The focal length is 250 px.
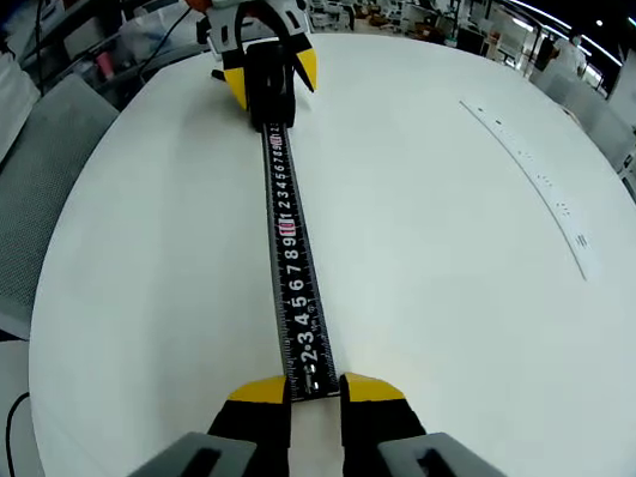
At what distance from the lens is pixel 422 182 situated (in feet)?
0.66

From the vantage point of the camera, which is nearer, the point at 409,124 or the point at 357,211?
the point at 357,211

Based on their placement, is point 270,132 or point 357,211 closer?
point 357,211

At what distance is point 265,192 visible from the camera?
19.3cm

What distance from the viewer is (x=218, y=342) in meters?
0.13

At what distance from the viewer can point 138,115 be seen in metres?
0.31

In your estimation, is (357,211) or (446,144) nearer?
(357,211)

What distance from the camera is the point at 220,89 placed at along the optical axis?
31.7 centimetres

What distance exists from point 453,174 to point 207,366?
0.25m

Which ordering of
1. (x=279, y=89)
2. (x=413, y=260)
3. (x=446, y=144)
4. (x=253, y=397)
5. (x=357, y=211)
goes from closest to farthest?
1. (x=253, y=397)
2. (x=413, y=260)
3. (x=357, y=211)
4. (x=279, y=89)
5. (x=446, y=144)

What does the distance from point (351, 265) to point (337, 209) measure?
0.05m

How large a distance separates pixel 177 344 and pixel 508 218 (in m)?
0.28

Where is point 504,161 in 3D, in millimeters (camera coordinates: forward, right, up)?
(227, 216, 94)

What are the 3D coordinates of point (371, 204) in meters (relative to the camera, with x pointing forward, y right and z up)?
(0.186, 0.040, 0.026)

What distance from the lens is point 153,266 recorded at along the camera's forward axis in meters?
0.16

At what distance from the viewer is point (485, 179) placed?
20.7 cm

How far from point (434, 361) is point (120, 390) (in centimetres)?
20.6

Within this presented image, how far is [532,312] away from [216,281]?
0.23m

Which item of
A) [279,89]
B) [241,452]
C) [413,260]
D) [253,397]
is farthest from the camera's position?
[279,89]

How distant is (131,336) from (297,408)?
123 millimetres

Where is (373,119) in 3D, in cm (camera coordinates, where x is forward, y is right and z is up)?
(25.2, 6.0, 13.1)

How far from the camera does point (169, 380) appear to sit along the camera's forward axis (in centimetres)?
11.8

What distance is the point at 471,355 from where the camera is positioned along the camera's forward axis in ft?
0.41
